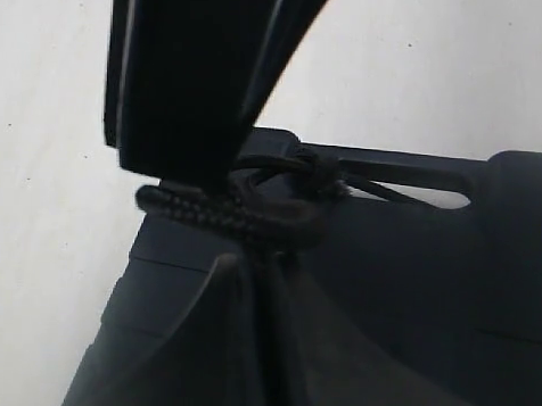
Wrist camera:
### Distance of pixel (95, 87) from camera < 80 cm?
Yes.

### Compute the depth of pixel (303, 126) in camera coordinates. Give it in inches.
About 16 in.

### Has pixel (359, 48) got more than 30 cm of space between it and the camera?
Yes.

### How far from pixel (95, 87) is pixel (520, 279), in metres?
About 0.39 m.

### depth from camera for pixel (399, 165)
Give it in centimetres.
About 32 cm.

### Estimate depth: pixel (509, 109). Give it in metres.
About 0.38 m.

